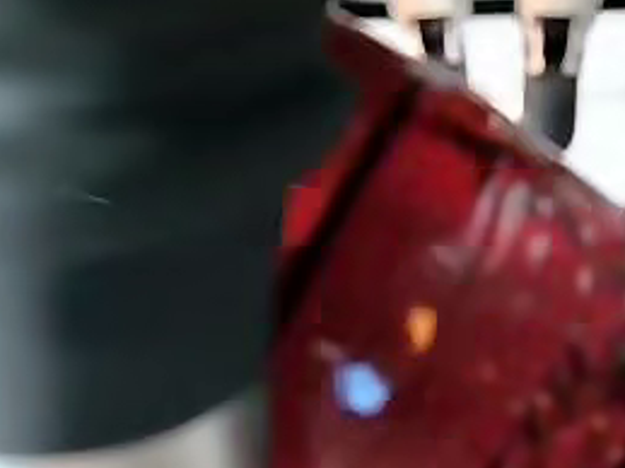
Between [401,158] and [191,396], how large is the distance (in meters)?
0.04

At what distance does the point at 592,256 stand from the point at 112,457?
0.196ft

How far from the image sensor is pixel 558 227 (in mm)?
92

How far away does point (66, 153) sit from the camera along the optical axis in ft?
0.18

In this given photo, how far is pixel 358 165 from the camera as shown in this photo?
0.09 m

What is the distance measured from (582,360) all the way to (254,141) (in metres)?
0.05

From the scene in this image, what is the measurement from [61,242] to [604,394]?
64mm

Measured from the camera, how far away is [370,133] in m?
0.09

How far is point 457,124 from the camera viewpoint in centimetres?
9.4

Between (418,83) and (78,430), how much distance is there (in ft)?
0.19

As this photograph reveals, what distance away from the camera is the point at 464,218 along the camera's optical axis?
90 millimetres

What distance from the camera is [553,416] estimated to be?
0.09 metres

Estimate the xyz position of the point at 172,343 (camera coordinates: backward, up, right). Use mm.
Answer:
(-62, -9, -11)

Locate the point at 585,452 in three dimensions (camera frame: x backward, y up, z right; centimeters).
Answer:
(-8.8, -2.7, 3.3)

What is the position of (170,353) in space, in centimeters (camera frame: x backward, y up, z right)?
(-6.2, -1.0, -1.1)

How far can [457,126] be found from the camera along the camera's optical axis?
0.309 feet

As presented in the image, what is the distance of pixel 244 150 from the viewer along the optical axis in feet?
0.20

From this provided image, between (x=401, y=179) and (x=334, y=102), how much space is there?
0.02 metres
